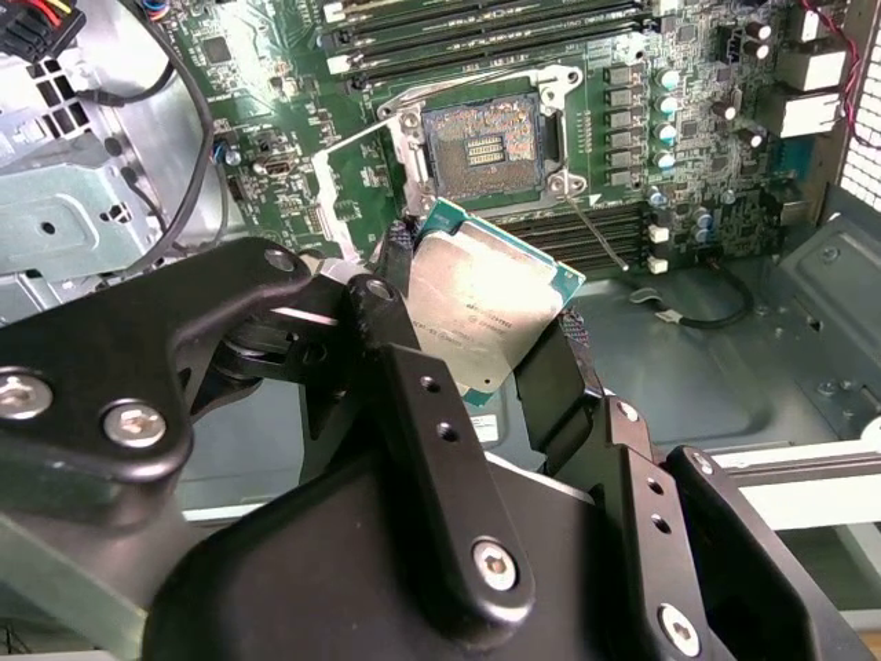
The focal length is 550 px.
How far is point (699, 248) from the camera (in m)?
0.319
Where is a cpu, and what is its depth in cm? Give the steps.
Location: (485, 310)
Edge pixels: (414, 244), (533, 343)
Size in pixels = √((533 - 414)² + (343 - 244)²) = 155 px
True size ≈ 4.3 cm
Distance from the camera = focal length × true size / size in pixels = 550 × 4.3 / 155 = 15.3 cm
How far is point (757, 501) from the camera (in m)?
0.216
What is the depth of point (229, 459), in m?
0.264
